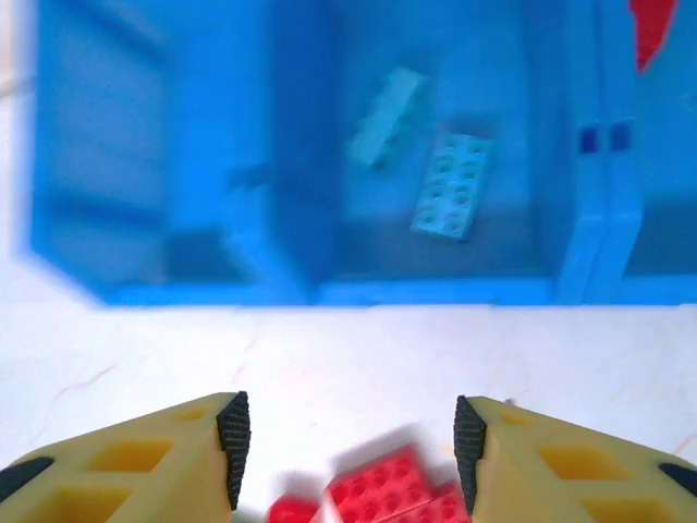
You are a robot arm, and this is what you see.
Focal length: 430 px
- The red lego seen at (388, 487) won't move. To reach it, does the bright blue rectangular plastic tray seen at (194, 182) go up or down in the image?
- down
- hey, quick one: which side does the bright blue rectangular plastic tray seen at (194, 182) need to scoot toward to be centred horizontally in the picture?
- right
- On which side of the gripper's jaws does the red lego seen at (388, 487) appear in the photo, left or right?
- right
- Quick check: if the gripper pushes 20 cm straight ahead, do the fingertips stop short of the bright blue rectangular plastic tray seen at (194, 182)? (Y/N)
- Y
